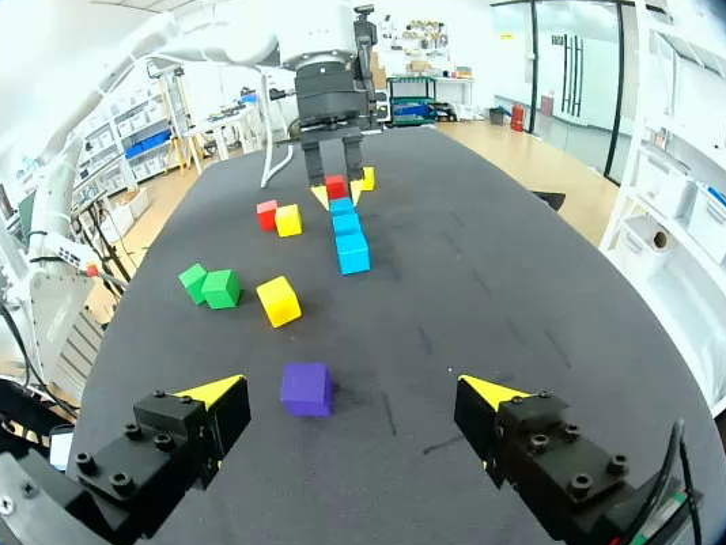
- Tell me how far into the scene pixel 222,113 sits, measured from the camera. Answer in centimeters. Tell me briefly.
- The distance from the camera to pixel 222,113 is 219 cm.
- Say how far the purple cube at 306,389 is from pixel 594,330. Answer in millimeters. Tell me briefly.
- The vector from the purple cube at 306,389 to pixel 594,330 has a length of 273 mm.
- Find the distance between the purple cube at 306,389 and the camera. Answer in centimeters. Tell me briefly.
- From the viewpoint of this photo, the purple cube at 306,389 is 18 cm away.
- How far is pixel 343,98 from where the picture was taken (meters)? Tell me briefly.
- Relative to the camera, pixel 343,98 sits at a depth of 0.27 m.
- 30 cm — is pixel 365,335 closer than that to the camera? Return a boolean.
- true
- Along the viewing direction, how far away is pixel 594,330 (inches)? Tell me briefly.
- From the viewpoint of this photo, pixel 594,330 is 8 in away.
